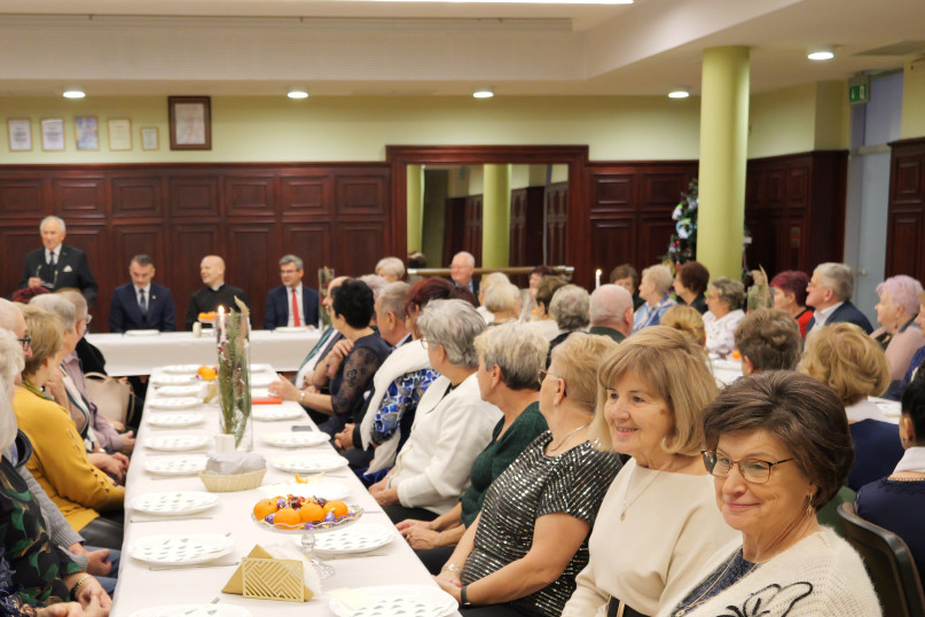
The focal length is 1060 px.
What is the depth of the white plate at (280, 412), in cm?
528.1
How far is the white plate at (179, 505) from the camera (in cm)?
328.5
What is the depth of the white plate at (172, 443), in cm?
440.2
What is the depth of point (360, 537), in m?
2.842
